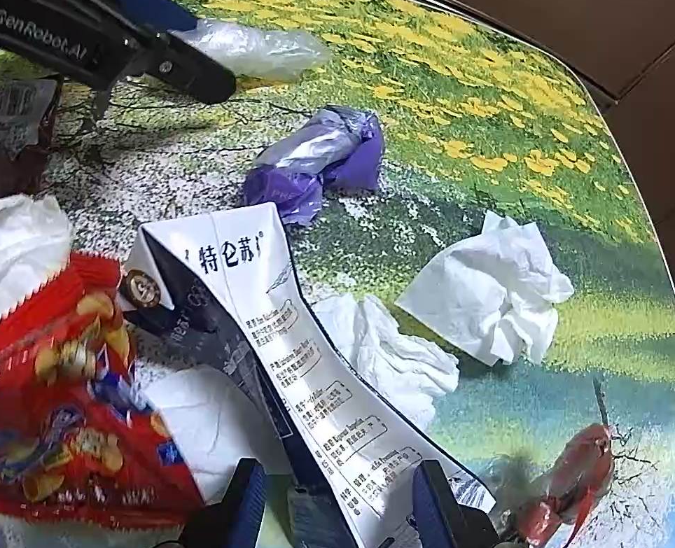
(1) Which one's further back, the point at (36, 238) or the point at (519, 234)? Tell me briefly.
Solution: the point at (519, 234)
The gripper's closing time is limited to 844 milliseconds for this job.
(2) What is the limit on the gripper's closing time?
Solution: 844 milliseconds
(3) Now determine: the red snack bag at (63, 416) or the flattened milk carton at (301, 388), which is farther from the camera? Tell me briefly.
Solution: The flattened milk carton, it's more distant.
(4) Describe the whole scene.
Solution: Pieces of litter are scattered over a surface printed with yellow flowers and grass. A squashed white and dark blue carton lies near the gripper's jaws, with white tissues around it and a red snack packet on the left. Other crumpled wrappers and some clear plastic lie further out, and a dark arm reaches in at the top left.
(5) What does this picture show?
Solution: It shows crumpled wrappers, tissues and an empty carton lying on a surface with a flowery meadow print, with parts of a gripper in view.
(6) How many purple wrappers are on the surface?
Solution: One
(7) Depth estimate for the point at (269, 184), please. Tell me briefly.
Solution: It's about 16cm away.
